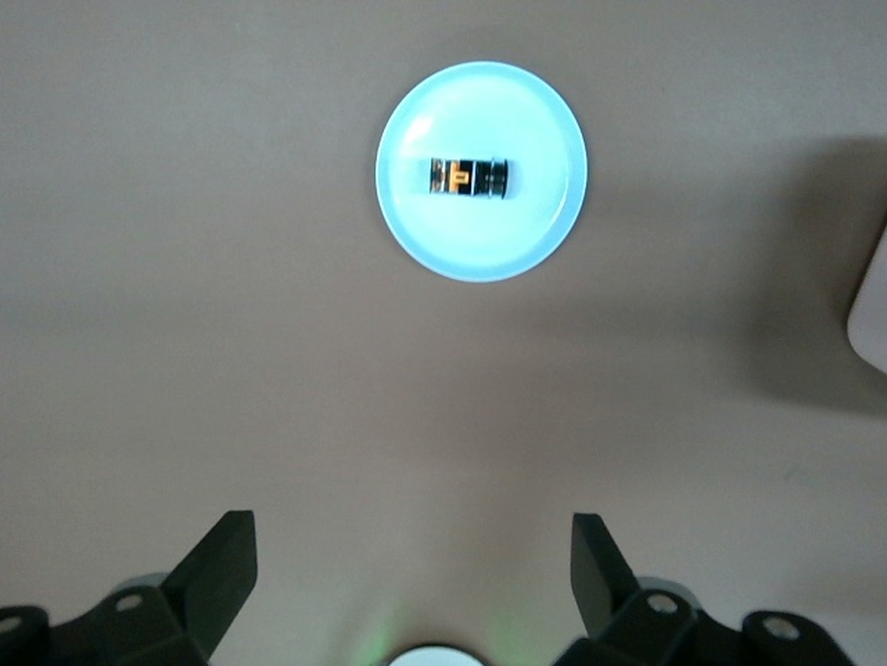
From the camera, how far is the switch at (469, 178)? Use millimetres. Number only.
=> 456
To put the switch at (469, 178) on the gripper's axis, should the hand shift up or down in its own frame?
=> up
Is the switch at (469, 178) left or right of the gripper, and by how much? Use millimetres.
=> right: 28
